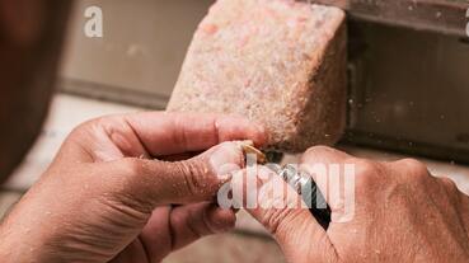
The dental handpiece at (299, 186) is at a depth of 65.2 cm.
